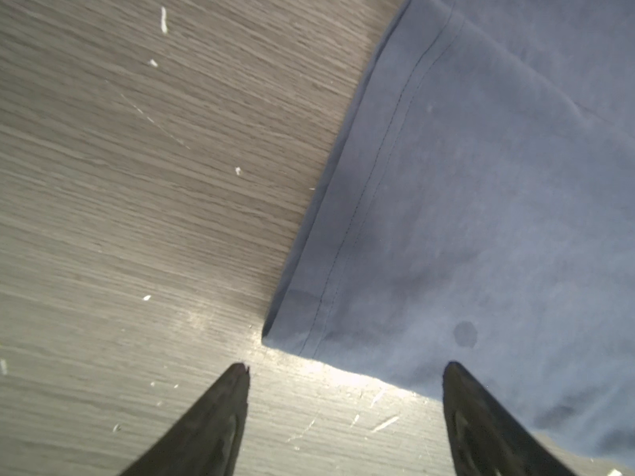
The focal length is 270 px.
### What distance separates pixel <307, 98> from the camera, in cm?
13.0 centimetres.

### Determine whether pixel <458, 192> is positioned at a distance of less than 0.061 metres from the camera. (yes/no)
No.

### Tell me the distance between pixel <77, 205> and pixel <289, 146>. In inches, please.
4.0 inches.

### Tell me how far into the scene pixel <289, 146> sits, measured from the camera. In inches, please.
5.2 inches.

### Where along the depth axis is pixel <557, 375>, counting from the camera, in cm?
14.9 centimetres.

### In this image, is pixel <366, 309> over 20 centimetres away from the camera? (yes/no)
No.

